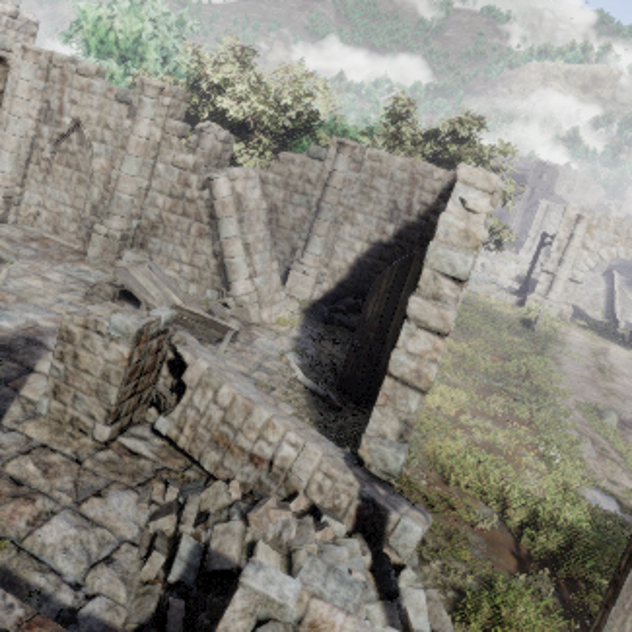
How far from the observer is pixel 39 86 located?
62.5 ft

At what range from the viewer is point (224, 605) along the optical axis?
7.34 metres

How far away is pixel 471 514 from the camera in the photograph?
1163cm

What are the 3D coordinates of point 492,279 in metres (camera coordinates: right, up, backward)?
(16.15, 3.81, -59.73)

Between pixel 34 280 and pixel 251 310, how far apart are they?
20.2 feet

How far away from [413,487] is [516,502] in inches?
91.5

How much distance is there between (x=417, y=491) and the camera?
12056 mm

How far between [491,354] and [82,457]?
55.2ft

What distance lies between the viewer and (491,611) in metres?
9.15

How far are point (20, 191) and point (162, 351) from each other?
1289cm

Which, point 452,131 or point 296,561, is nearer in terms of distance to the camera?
point 296,561

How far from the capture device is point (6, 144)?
1943cm

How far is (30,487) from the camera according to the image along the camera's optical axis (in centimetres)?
845

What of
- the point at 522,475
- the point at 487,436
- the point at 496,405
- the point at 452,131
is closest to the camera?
the point at 522,475

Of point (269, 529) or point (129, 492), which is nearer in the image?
point (269, 529)

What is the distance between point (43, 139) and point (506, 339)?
63.2 ft

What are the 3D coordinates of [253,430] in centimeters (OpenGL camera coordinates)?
(-101, -173, -992)

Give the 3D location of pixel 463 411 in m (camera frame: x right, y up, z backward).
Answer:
(3.71, -2.33, -16.90)

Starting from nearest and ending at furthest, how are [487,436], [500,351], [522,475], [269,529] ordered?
[269,529], [522,475], [487,436], [500,351]

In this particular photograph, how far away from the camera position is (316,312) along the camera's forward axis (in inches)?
846

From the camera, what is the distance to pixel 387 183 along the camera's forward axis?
2240cm

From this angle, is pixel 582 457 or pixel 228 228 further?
pixel 228 228

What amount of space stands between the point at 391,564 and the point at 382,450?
2.07 meters
